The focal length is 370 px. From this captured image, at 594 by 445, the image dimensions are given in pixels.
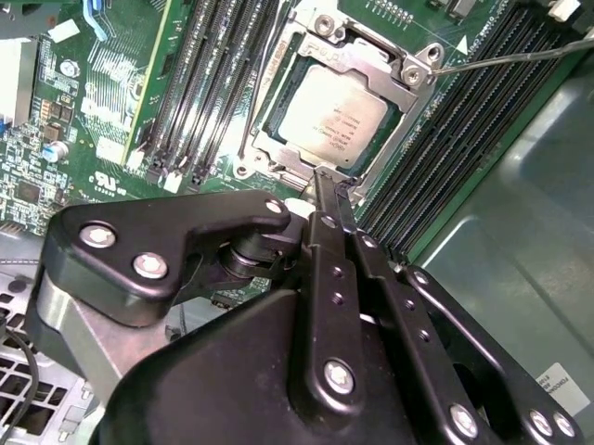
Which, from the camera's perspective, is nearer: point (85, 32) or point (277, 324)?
point (277, 324)

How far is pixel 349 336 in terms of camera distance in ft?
0.243

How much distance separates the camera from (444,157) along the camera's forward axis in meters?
0.191

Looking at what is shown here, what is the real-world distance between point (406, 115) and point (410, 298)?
111 mm

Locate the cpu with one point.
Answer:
[334, 115]

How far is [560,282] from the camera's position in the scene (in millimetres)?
140

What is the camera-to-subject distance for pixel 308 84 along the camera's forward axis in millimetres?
169

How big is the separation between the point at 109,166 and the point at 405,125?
0.516 ft

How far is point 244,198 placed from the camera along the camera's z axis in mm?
108

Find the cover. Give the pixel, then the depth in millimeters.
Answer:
(367, 57), 161 millimeters

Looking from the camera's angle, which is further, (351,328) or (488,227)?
(488,227)

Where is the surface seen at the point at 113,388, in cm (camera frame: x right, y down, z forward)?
(-3.1, 2.9, 6.2)

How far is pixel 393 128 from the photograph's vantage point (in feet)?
0.603

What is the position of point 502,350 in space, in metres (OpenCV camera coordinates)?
(0.055, 0.035, 0.098)

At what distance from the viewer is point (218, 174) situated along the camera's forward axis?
0.199 metres

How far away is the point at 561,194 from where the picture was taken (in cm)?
15.7

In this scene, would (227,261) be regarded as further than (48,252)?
Yes

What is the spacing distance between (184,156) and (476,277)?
159 mm
